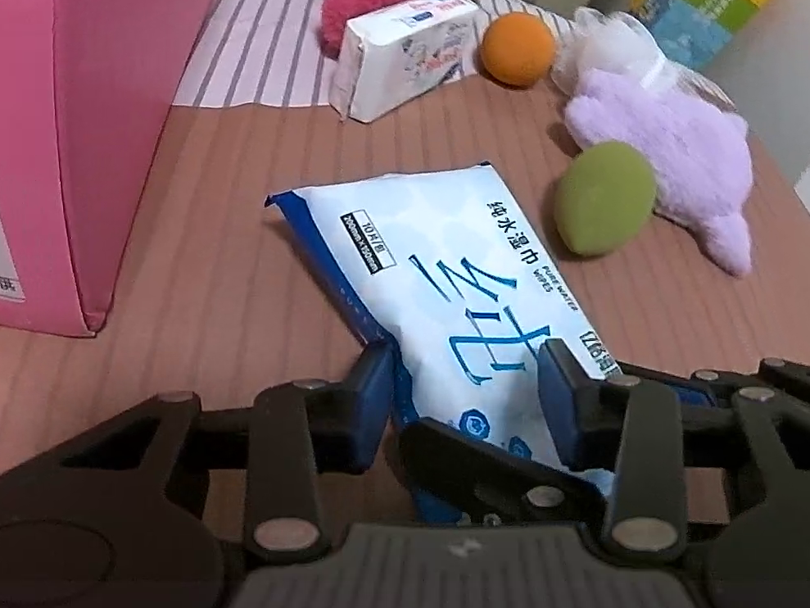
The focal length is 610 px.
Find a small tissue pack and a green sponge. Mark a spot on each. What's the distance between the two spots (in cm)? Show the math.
Small tissue pack: at (397, 51), depth: about 24.6 cm
Green sponge: at (607, 188), depth: about 23.8 cm
Offset across the image: about 10.2 cm
Depth offset = 24.6 - 23.8 = 0.8 cm
Straight-line distance = sqrt(offset across the image^2 + depth offset^2) = sqrt(10.2^2 + 0.8^2) = 10.2 cm
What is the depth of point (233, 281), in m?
0.180
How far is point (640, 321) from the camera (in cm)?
23.2
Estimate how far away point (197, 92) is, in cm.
23.7
